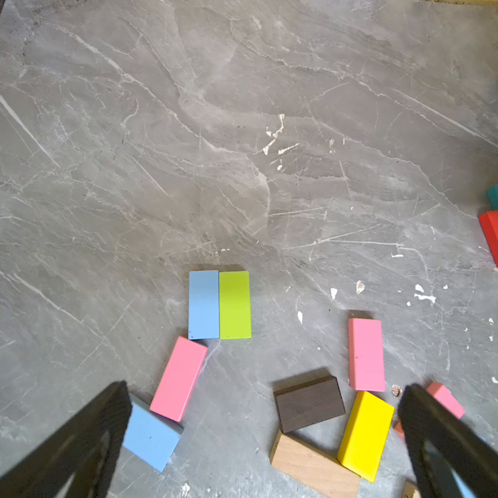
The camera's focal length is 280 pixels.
Query: In the wrist camera image, does the yellow block located at (361, 445) need to be moved right or left to be at the green block located at (233, 281)?
Result: Left.
Query: quick one: does the green block located at (233, 281) move right or left to get to the light blue block located at (153, 433)?
Result: Left.
Query: how far and which way, in camera directions (left/right, up/down, forward/back), is the pink block located at (172, 395) from the green block located at (233, 281)? Use cm. No need to be exact.
Result: 5 cm to the left, then 9 cm down, then 3 cm back.
Query: Moving the green block located at (233, 281) toward the yellow block located at (361, 445): up or down, as seen in the picture?
Result: Down.
Query: To land on the green block located at (233, 281), should the light blue block located at (153, 433) move up or down on screen?
Result: Up.
Query: Is it true that advancing the gripper 20 cm would make its fingertips undershoot the yellow block located at (361, 445)? Return a boolean.
Result: False
Query: If the gripper moves 5 cm straight forward, do its fingertips undershoot the position level with the light blue block located at (153, 433)? Return a boolean.
Result: True
